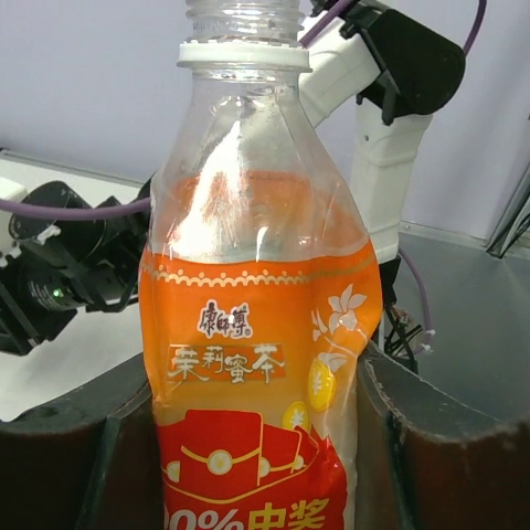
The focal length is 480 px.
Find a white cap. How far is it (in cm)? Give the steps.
Location: (283, 55)
Endpoints: (181, 52), (309, 58)
Span in pixels = √((309 - 181)² + (58 - 52)²) = 128 px
Real span ≈ 2.7 cm
Depth = focal length · real span / span in pixels = 480 · 2.7 / 128 = 10.1 cm
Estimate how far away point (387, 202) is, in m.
0.520
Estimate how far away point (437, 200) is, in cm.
88.8
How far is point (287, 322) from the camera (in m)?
0.089
